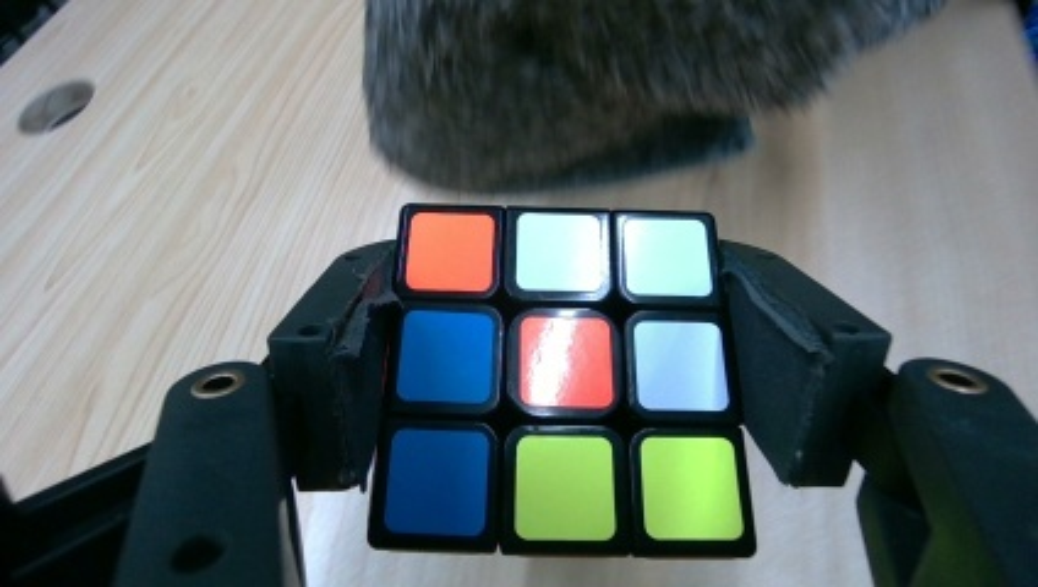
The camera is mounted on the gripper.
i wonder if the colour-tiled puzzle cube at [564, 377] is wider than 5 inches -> no
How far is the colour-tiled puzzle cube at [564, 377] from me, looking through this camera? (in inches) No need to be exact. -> Close to 4 inches.
